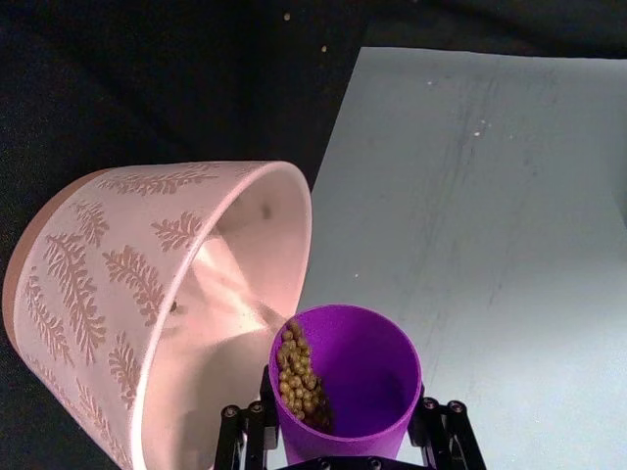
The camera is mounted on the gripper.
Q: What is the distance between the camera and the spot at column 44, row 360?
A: 4.9 inches
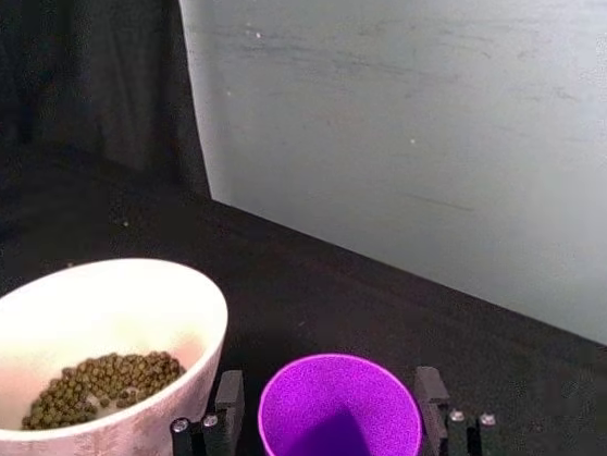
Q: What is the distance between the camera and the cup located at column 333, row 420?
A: 8.1 inches
